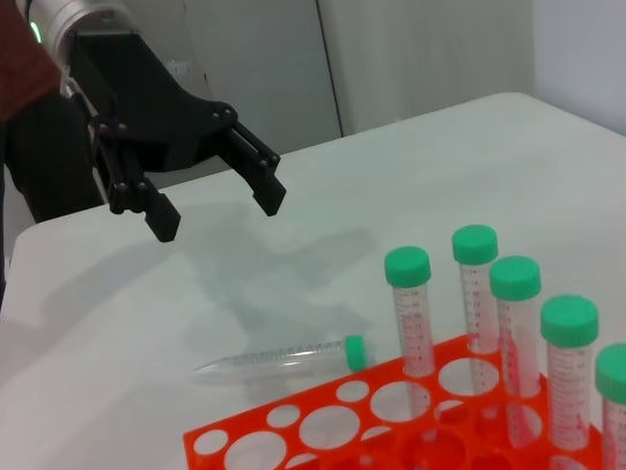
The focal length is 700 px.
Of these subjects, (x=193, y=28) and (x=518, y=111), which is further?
(x=193, y=28)

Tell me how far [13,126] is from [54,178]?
0.381 feet

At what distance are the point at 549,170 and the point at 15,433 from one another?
492mm

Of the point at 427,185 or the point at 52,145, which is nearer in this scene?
the point at 427,185

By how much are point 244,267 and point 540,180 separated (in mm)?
281

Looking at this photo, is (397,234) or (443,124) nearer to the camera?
(397,234)

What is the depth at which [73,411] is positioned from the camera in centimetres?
47.3

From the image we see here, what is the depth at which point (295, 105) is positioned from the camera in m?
1.886

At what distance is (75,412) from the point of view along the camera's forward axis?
0.471m

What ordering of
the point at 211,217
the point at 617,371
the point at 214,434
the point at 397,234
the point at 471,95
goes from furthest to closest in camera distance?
1. the point at 471,95
2. the point at 211,217
3. the point at 397,234
4. the point at 214,434
5. the point at 617,371

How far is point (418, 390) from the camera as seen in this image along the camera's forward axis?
1.136 ft

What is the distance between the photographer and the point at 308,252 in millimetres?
601

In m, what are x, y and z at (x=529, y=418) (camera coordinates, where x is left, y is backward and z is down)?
(-0.098, -0.314, 0.083)

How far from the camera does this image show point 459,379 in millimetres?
380

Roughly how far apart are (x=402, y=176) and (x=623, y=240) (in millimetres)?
234

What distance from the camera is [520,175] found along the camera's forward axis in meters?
0.656

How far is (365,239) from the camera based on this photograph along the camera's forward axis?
0.604 metres

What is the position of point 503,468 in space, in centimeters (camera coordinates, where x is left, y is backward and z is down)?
(-8.6, -31.4, 10.5)

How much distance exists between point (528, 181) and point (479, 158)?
7.5 centimetres

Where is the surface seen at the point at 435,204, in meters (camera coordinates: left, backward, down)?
(-0.112, -0.636, -0.028)

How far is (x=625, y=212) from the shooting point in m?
0.564

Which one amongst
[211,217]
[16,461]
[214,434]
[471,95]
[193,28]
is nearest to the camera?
[214,434]

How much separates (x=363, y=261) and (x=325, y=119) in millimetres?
1388
